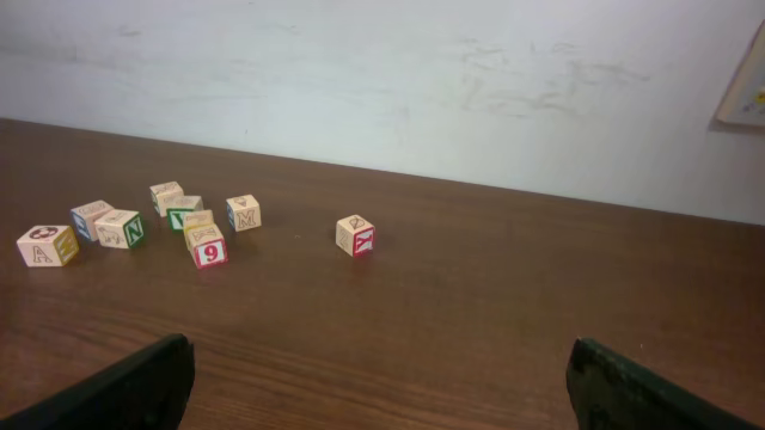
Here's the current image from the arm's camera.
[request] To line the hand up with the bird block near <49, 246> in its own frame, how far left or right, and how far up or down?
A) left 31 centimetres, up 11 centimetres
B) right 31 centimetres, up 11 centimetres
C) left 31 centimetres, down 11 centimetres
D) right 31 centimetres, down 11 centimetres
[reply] C
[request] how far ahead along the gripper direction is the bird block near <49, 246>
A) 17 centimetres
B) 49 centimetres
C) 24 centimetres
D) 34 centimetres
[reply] C
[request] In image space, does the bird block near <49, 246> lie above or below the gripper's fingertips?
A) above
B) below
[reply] A
